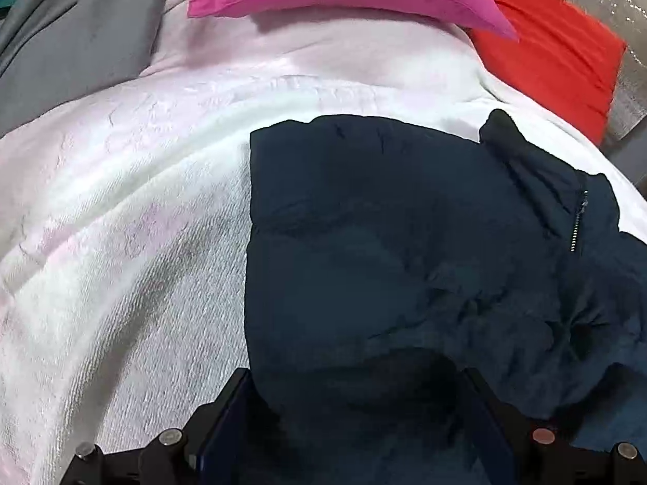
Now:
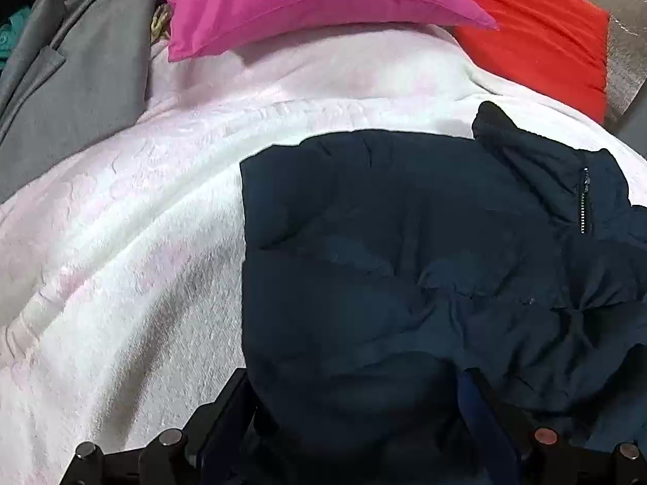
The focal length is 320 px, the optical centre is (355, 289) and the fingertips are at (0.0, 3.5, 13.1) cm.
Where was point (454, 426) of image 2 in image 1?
[450, 422]
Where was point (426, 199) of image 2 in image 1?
[437, 199]
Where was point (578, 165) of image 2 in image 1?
[577, 186]
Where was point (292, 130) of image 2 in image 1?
[302, 106]
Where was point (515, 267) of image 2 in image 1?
[514, 277]
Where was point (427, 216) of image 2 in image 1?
[440, 215]
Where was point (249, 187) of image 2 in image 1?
[259, 160]
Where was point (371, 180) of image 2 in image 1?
[389, 171]
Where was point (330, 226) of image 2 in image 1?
[343, 214]
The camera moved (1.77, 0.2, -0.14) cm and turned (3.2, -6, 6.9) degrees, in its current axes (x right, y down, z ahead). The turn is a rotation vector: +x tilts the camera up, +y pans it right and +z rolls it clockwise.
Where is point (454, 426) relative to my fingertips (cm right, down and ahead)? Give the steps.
Match in image 1: (450, 422)
Lens distortion: noticeable, but triangulation still works here
With the camera's turn undone = (450, 422) rotated by (-3.2, 6, -6.9) degrees = (508, 434)
Disparity in x = 508 - 454 = 54 px
Pixels from centre = 508 - 355 = 153 px
Depth = (focal length * move right - pixels from centre * move ahead) / disparity = (320 * 1.77 - 153 * (-0.14)) / 54 = (566.4 - (-21.42)) / 54 = 587.82 / 54 = 10.9 cm
Right of the camera ~ 3.7 cm
Down from the camera ~ 5.2 cm
From the fingertips = (right, down, depth) - fingertips = (3.7, 5.2, 10.9) - (0.0, 3.5, 13.1) = (3.7, 1.7, -2.2) cm
Would the fingertips close on that exact spot? maybe
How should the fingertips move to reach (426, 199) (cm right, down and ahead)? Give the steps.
Match in image 1: (437, 199)
Lens distortion: small
With the camera's turn undone = (437, 199) rotated by (-3.2, 6, -6.9) degrees = (462, 204)
Disparity in x = 462 - 426 = 36 px
Pixels from centre = 462 - 355 = 107 px
Depth = (focal length * move right - pixels from centre * move ahead) / disparity = (320 * 1.77 - 107 * (-0.14)) / 36 = (566.4 - (-14.98)) / 36 = 581.38 / 36 = 16.1 cm
Right of the camera ~ 3.8 cm
Down from the camera ~ -4.7 cm
From the fingertips = (right, down, depth) - fingertips = (3.8, -4.7, 16.1) - (0.0, 3.5, 13.1) = (3.8, -8.2, 3.0) cm
Would the fingertips close on that exact spot? no
